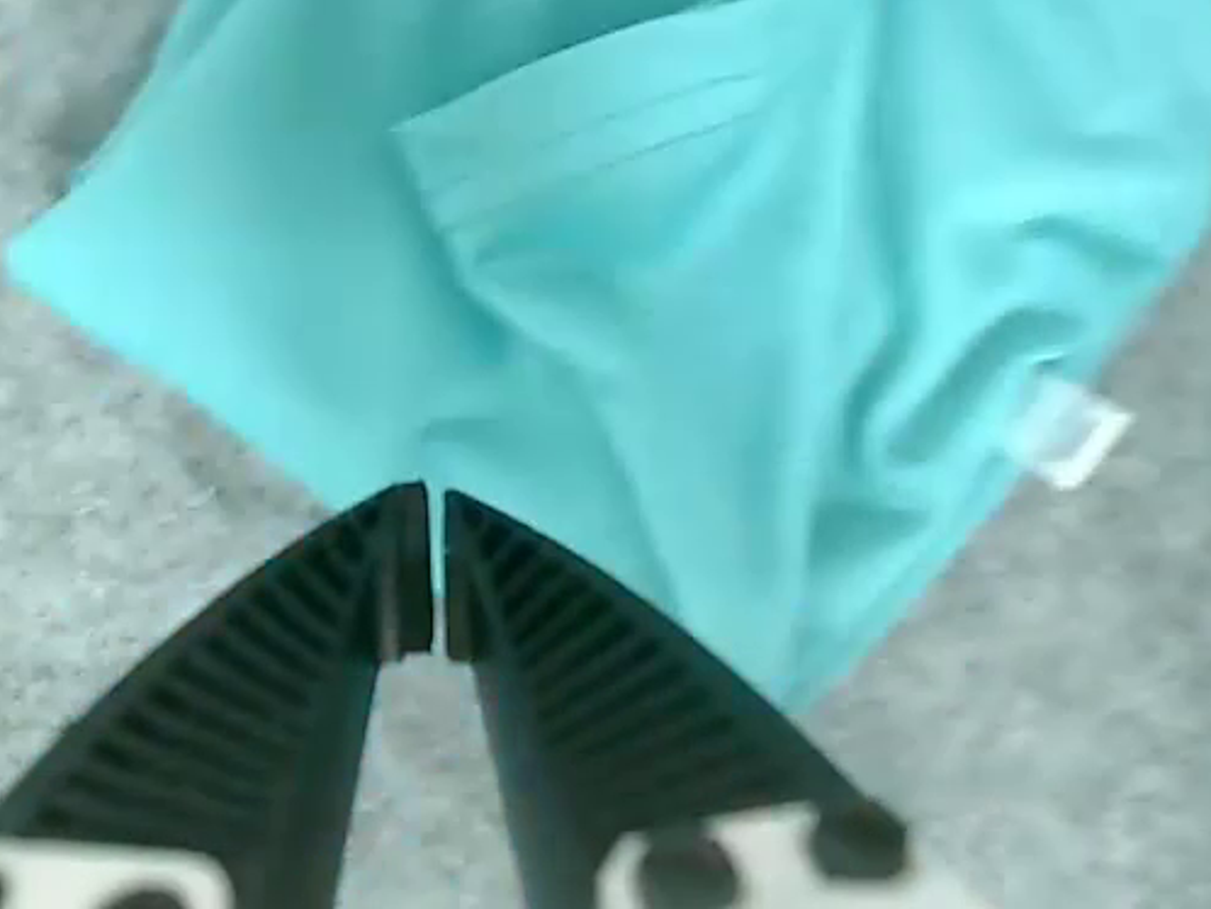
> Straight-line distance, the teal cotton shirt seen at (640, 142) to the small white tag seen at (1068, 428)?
9.2 cm.
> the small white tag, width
1.7 cm.
